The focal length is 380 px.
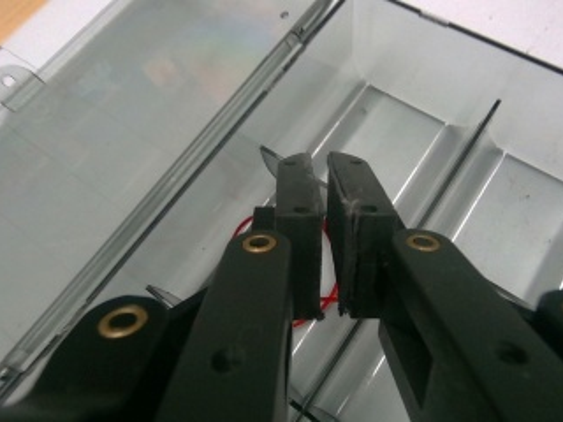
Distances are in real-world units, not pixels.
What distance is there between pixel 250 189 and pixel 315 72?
5.7 centimetres

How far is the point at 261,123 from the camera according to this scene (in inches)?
6.24

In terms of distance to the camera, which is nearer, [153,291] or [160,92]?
[153,291]

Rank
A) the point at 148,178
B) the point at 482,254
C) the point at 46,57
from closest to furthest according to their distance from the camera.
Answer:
the point at 482,254 < the point at 148,178 < the point at 46,57

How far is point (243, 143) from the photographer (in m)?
0.158

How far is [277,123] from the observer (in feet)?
0.521

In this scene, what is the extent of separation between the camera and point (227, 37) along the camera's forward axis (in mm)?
188

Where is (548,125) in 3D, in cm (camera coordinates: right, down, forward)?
(9.2, -2.9, 12.6)

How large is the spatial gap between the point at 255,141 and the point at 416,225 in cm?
7.2

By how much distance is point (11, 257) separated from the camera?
0.527ft

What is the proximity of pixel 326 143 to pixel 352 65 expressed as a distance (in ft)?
0.121

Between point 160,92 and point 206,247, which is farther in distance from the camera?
point 160,92

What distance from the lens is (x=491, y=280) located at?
13.2 cm

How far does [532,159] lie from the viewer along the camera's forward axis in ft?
0.465

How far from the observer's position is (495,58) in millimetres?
119

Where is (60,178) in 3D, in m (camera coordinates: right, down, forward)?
(-0.097, -0.014, 0.171)

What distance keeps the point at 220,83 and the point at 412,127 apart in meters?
0.089
